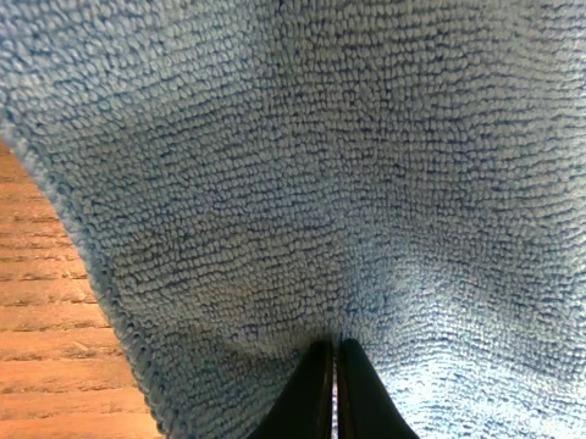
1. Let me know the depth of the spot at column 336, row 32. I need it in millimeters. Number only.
64
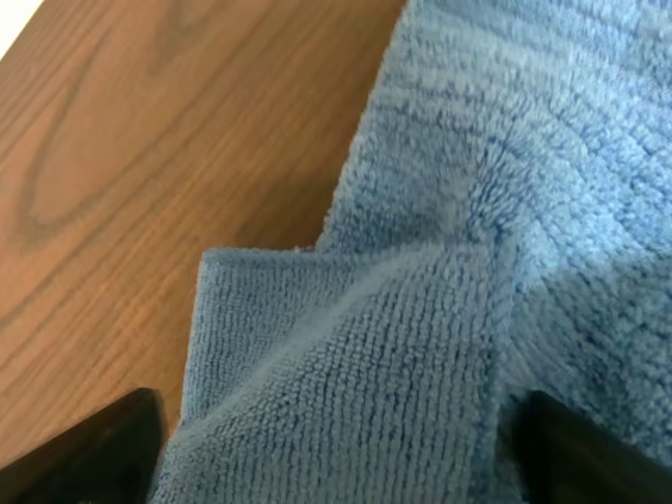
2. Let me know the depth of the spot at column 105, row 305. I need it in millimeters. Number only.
177
